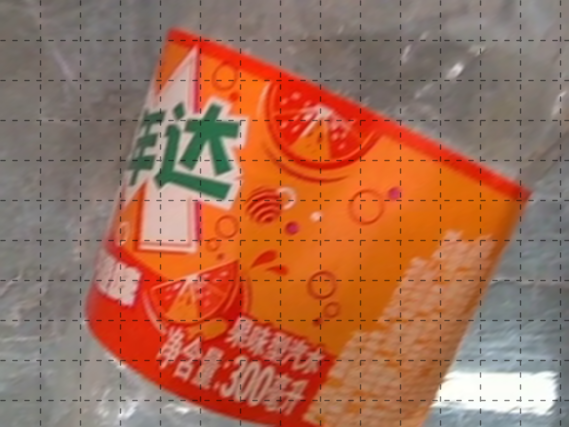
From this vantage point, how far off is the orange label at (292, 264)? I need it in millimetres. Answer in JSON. {"result_mm": 83}
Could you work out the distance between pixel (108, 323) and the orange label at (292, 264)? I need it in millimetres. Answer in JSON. {"result_mm": 25}
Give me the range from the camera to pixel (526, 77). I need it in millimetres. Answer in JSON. {"result_mm": 83}
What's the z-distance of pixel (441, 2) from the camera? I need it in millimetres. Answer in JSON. {"result_mm": 80}
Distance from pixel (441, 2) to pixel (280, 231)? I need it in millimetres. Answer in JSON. {"result_mm": 33}
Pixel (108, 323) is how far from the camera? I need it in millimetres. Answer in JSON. {"result_mm": 88}
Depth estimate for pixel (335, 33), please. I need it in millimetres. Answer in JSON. {"result_mm": 80}
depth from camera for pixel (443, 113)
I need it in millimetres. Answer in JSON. {"result_mm": 82}
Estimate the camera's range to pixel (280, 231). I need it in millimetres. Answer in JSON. {"result_mm": 82}
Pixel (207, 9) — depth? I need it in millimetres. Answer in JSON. {"result_mm": 87}
